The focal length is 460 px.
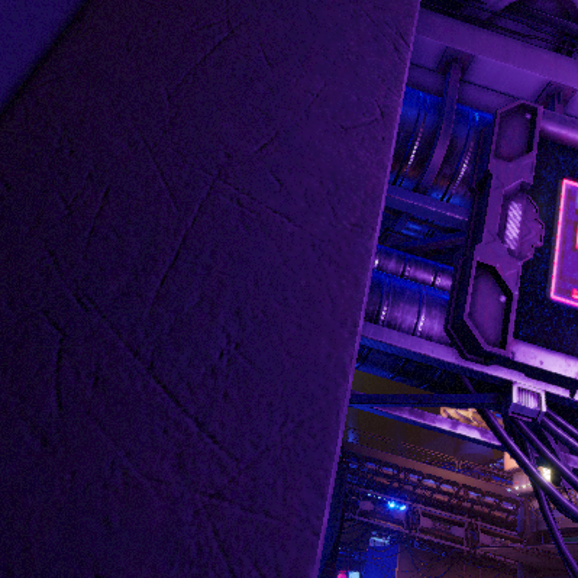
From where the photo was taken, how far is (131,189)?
3.17m

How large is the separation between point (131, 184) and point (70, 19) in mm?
1720

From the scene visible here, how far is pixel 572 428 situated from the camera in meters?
5.74

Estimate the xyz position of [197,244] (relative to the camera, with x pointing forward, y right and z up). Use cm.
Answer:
(304, -60, 27)

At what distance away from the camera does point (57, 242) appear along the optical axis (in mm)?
2842

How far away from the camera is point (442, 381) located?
5.96 m

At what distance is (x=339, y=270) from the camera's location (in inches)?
124

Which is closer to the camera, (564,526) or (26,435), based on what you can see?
(26,435)

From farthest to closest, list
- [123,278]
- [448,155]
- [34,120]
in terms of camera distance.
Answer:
[448,155] > [34,120] > [123,278]

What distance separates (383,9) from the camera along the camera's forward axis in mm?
4890

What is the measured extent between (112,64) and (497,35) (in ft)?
19.4

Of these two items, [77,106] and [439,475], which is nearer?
[77,106]

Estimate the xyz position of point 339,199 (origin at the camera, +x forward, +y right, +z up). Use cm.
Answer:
(349, 36, 62)

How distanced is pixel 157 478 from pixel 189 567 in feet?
1.48

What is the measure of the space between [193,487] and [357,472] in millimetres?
37120

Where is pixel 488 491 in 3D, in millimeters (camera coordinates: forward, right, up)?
(35534, 15750, -16156)

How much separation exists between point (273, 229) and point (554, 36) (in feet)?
23.8

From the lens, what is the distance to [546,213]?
5388mm

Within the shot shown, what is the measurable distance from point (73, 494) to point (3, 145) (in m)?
2.35

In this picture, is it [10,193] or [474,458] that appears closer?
[10,193]

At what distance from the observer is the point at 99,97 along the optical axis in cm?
355

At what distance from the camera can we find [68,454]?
222cm

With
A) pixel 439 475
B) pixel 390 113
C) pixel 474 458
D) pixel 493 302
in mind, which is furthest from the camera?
pixel 474 458
